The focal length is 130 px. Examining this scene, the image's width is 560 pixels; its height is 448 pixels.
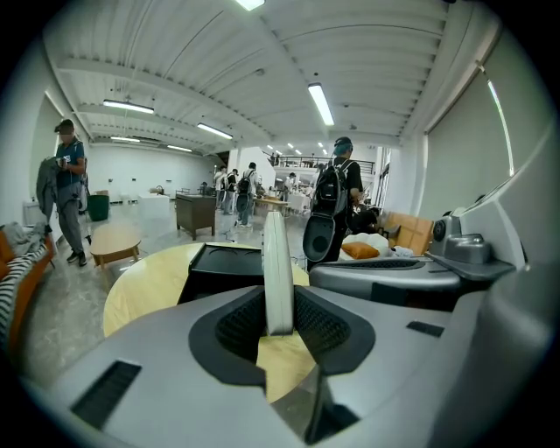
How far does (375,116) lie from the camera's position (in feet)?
6.612

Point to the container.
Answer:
(222,269)

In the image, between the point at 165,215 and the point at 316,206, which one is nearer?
the point at 316,206

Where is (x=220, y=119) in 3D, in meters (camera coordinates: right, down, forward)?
(-1.600, -2.856, 2.916)

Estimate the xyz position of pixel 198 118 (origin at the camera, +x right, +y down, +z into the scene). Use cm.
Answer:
(-221.5, -290.2, 276.3)

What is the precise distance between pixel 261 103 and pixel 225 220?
9.984 feet

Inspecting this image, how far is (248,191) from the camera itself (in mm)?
2994

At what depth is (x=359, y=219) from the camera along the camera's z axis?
255.0 centimetres

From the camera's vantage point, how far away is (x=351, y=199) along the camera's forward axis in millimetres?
1164

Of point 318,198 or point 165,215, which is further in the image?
point 165,215

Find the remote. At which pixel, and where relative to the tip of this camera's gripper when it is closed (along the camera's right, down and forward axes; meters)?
(279, 267), offset (-0.007, -0.022, -0.018)

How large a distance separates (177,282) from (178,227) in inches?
114.60

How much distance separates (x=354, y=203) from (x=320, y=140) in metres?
3.298

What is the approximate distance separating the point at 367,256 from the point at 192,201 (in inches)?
114.35

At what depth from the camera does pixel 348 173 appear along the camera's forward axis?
110.7 centimetres

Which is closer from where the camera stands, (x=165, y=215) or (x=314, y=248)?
(x=314, y=248)

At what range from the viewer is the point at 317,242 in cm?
128.5

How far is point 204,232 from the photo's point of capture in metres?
2.550

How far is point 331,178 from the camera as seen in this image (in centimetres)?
114.1
